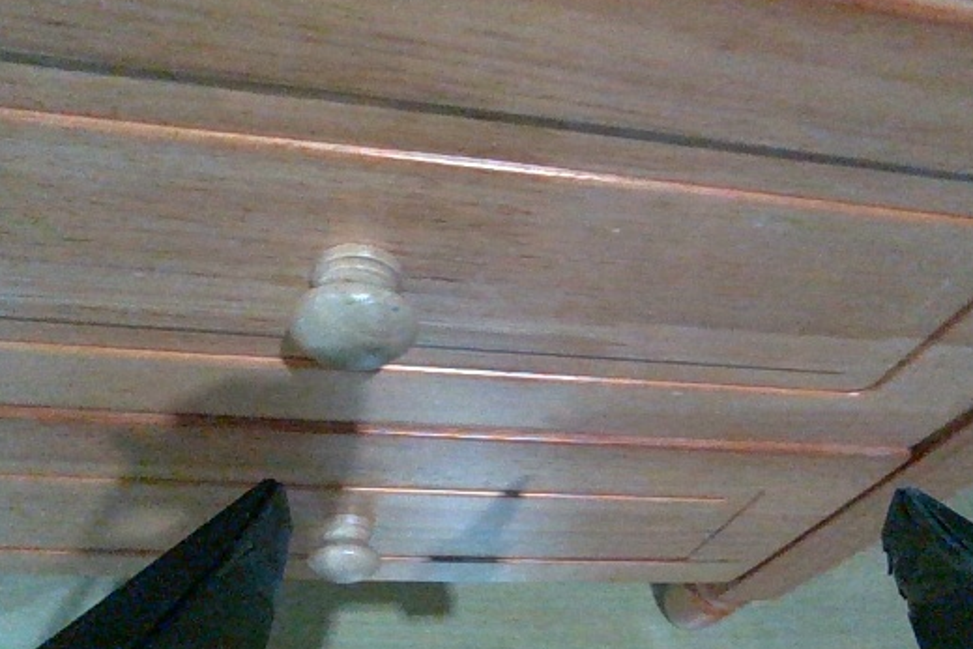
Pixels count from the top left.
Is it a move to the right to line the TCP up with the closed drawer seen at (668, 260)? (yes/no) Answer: yes
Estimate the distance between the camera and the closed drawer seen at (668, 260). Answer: 5.8 in
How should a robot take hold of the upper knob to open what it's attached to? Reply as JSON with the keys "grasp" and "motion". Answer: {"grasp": "close the fingers around the narrower neck behind the rounded end", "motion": "pull straight out from the front panel, slowly and evenly"}
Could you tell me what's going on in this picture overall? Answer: The camera looks down at the front of a piece of wooden furniture with closed drawers and round, turned knobs. Two dark gripper fingers reach in from the bottom corners, and a pale floor shows beneath the furniture.
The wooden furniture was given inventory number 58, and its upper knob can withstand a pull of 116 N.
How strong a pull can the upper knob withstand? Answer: The upper knob can withstand a pull of 116 N.
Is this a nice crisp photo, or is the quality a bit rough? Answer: It's a bit rough, with visible grain and soft detail.
